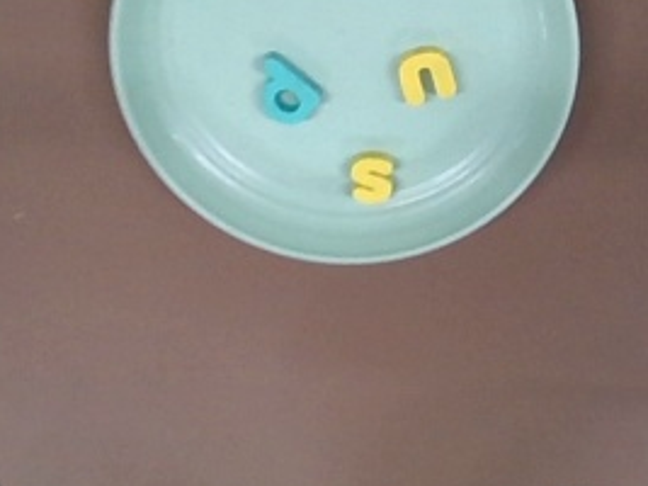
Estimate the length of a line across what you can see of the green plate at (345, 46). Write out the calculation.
Real size ~ 19.9 cm
Edges: (110, 46), (578, 46)
Size in pixels = 578 - 110 = 468 px
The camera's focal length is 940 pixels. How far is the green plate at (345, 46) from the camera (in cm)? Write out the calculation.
Depth = focal length * real size / size in pixels = 940 * 19.9 / 468 = 40.0 cm
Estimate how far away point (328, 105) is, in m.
0.43
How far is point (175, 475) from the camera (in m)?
0.56
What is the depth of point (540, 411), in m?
0.52
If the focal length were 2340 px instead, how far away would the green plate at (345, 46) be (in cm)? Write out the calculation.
Depth = focal length * real size / size in pixels = 2340 * 19.9 / 468 = 99.5 cm
